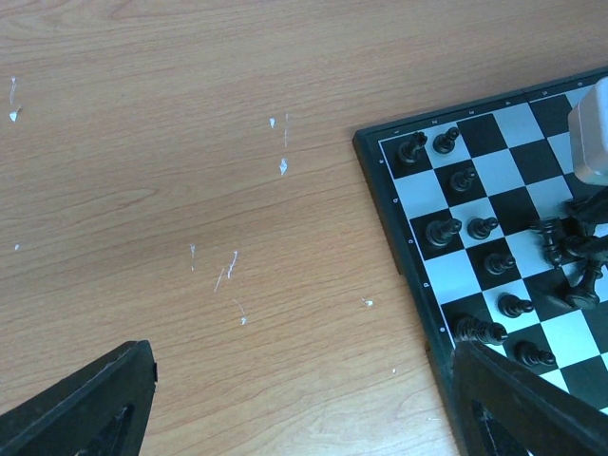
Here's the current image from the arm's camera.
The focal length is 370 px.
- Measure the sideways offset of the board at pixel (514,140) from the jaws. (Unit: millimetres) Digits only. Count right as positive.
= +163
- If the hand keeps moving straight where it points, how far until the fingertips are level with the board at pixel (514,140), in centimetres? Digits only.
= 22
